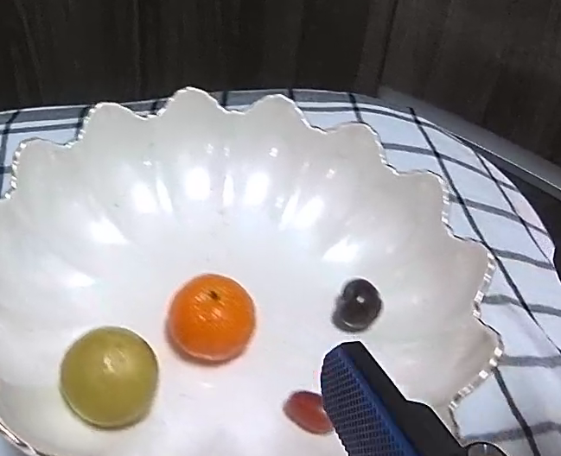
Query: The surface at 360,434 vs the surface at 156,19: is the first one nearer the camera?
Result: yes
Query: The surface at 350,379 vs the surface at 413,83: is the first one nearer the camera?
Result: yes
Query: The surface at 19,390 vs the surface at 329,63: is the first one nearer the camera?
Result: yes
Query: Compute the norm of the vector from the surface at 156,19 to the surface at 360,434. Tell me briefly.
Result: Around 75.4 centimeters.
